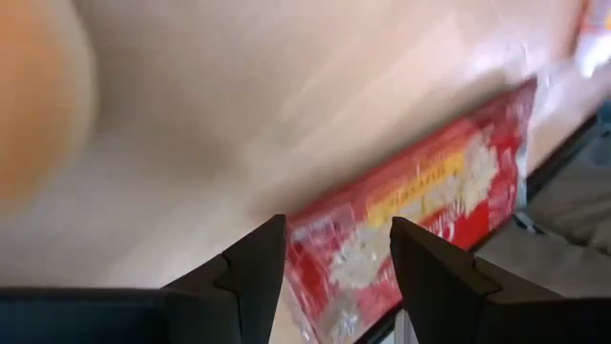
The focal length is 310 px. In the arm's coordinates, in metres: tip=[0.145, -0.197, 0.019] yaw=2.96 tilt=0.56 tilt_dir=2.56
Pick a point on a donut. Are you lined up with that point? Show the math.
Donut: pixel (38, 96)
Where the gripper would land: (292, 182)
Error right in the image ≈ -0.072 m
Error up in the image ≈ 0.050 m
Image right, in the arm's axes = (cos(yaw), sin(yaw)) = (cos(2.96), sin(2.96)) = (-0.984, 0.181)
Image up, in the arm's axes = (-sin(yaw), cos(yaw)) = (-0.181, -0.984)
Move = error right * image right + error up * image up = -0.072 * (-0.984, 0.181) + 0.050 * (-0.181, -0.984) = (0.062, -0.062) m
Target = tip + move = (0.145, -0.197) + (0.062, -0.062) = (0.207, -0.259) m
Length of the move = sqrt(0.062^2 + (-0.062)^2) = 0.088 m
Lined up (within 0.02 m)? 0.088 >= 0.02, so no
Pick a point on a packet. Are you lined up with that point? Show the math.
Packet: pixel (420, 215)
Where the gripper would land: (292, 182)
Error right in the image ≈ 0.079 m
Error up in the image ≈ -0.042 m
Image right, in the arm's axes = (cos(yaw), sin(yaw)) = (cos(2.96), sin(2.96)) = (-0.984, 0.181)
Image up, in the arm's axes = (-sin(yaw), cos(yaw)) = (-0.181, -0.984)
Move = error right * image right + error up * image up = 0.079 * (-0.984, 0.181) + (-0.042) * (-0.181, -0.984) = (-0.070, 0.056) m
Target = tip + move = (0.145, -0.197) + (-0.070, 0.056) = (0.075, -0.141) m
Length of the move = sqrt((-0.070)^2 + 0.056^2) = 0.090 m
Lined up (within 0.02 m)? 0.090 >= 0.02, so no
